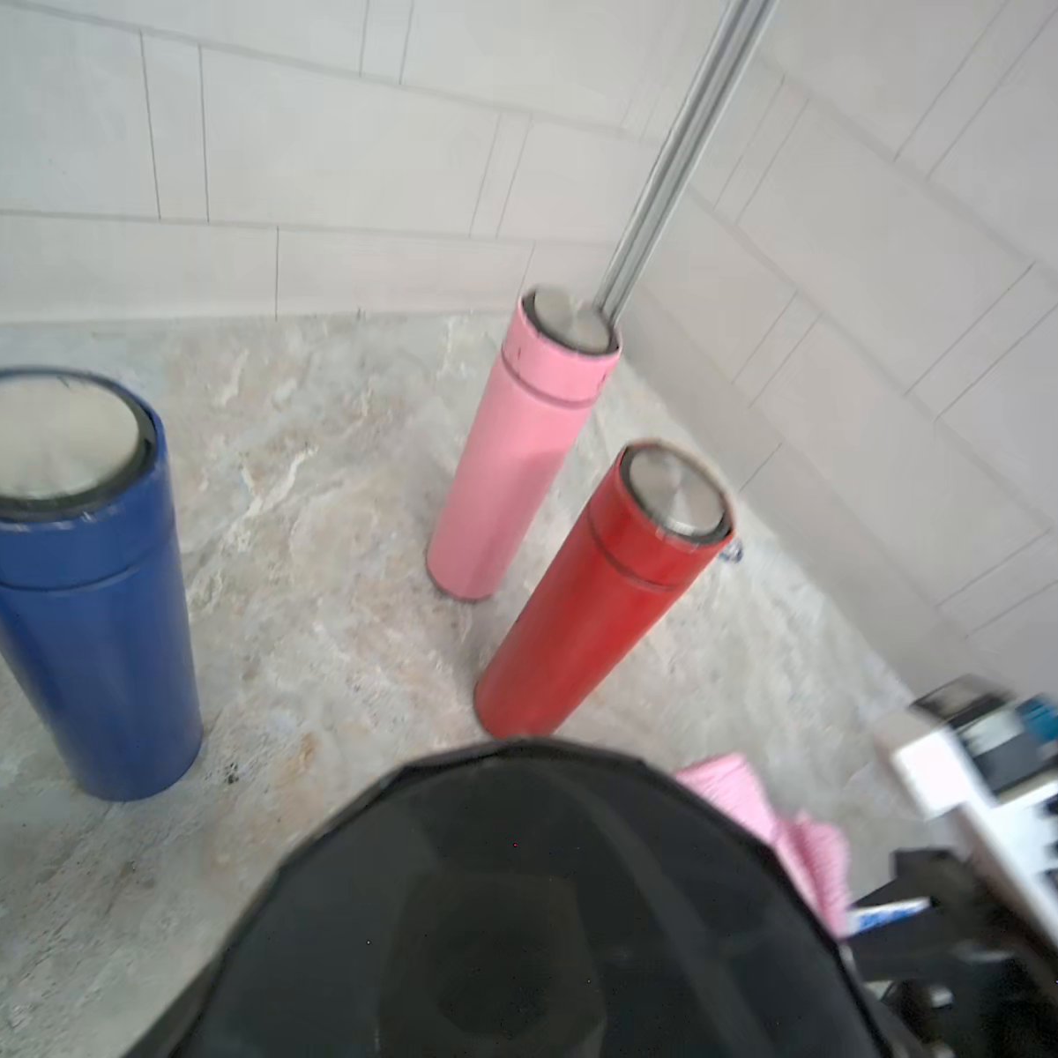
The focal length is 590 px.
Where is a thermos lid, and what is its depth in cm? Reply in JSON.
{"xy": [675, 490], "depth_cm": 26.8}
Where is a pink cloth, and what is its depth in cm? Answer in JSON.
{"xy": [810, 846], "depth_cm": 25.3}
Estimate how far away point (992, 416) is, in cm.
54.2
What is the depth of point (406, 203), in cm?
58.7
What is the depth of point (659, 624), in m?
0.522
